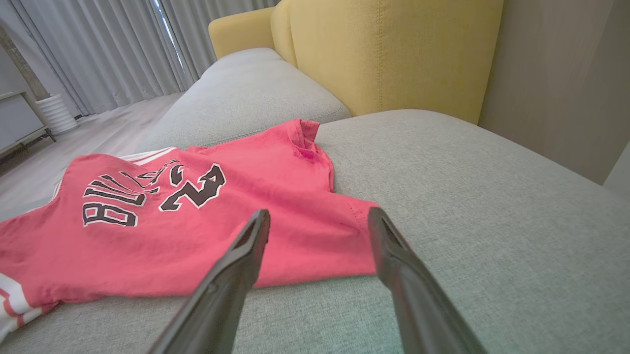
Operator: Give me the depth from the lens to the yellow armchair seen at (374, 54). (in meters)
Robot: Its depth is about 0.502 meters.
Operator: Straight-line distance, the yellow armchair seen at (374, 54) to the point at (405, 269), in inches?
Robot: It comes to 21.4 inches.
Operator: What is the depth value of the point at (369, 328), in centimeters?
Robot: That's 14.1 centimeters.
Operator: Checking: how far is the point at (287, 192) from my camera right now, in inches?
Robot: Its depth is about 8.4 inches.
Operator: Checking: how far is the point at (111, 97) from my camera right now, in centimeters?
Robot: Estimated at 299.7 centimeters.
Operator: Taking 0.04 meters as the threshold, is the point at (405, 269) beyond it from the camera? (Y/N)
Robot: Y
